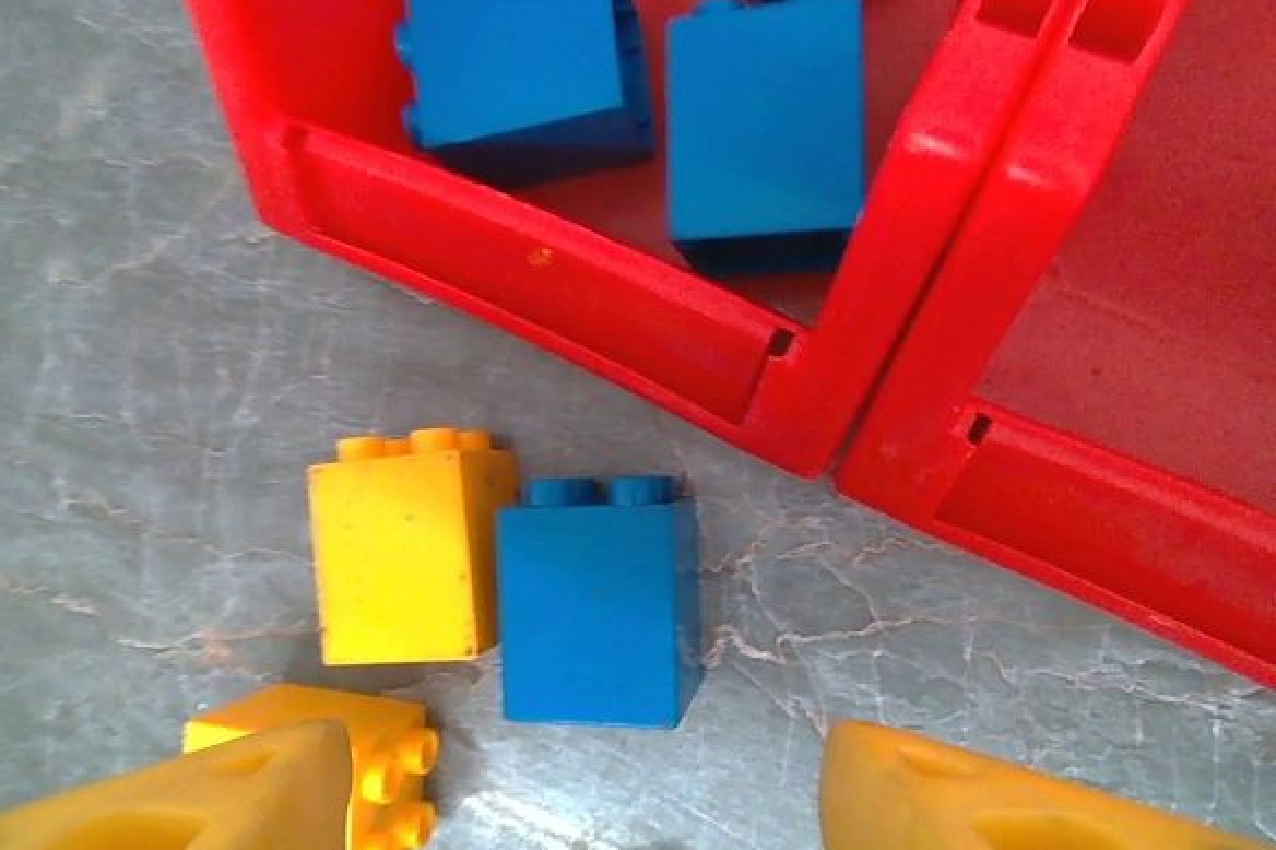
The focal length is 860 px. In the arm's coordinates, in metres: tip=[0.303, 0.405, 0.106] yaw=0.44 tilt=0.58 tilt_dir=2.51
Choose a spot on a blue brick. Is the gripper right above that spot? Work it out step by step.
Blue brick: at (599, 608)
Where the gripper would land: (683, 662)
Gap right in the image ≈ -0.015 m
Gap up in the image ≈ 0.008 m
Image right, in the arm's axes = (cos(yaw), sin(yaw)) = (cos(0.44), sin(0.44)) = (0.905, 0.426)
Image up, in the arm's axes = (-sin(yaw), cos(yaw)) = (-0.426, 0.905)
Move = gap right * image right + gap up * image up = -0.015 * (0.905, 0.426) + 0.008 * (-0.426, 0.905) = (-0.017, 0.001) m
New position = tip + move = (0.303, 0.405) + (-0.017, 0.001) = (0.286, 0.406) m
Length of the move = sqrt((-0.017)^2 + 0.001^2) = 0.017 m
Lined up (within 0.02 m)? 0.017 < 0.02, so yes
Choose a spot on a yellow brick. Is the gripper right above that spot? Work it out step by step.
Yellow brick: at (405, 553)
Where the gripper would land: (683, 662)
Gap right in the image ≈ -0.051 m
Gap up in the image ≈ 0.018 m
Image right, in the arm's axes = (cos(yaw), sin(yaw)) = (cos(0.44), sin(0.44)) = (0.905, 0.426)
Image up, in the arm's axes = (-sin(yaw), cos(yaw)) = (-0.426, 0.905)
Move = gap right * image right + gap up * image up = -0.051 * (0.905, 0.426) + 0.018 * (-0.426, 0.905) = (-0.054, -0.005) m
New position = tip + move = (0.303, 0.405) + (-0.054, -0.005) = (0.249, 0.400) m
Length of the move = sqrt((-0.054)^2 + (-0.005)^2) = 0.054 m
Lined up (within 0.02 m)? 0.054 >= 0.02, so no
